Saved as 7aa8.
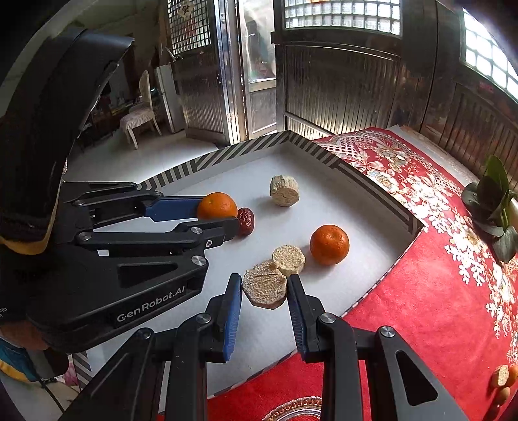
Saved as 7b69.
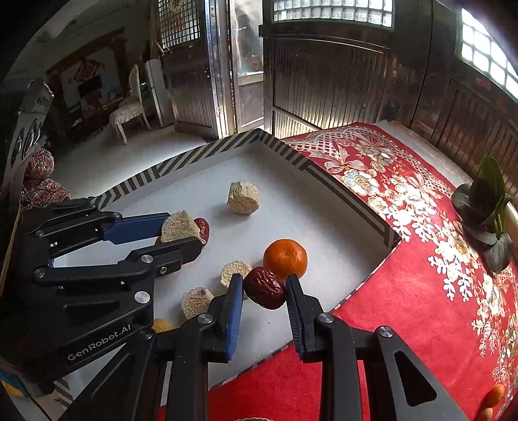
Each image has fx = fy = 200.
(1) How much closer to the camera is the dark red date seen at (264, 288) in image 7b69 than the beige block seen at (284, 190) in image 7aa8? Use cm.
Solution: 8.5
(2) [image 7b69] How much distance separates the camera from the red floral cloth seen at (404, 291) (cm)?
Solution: 14.5
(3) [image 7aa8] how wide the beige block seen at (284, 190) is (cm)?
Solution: 2.9
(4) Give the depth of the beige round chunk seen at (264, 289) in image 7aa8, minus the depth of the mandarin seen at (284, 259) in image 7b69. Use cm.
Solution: -2.9
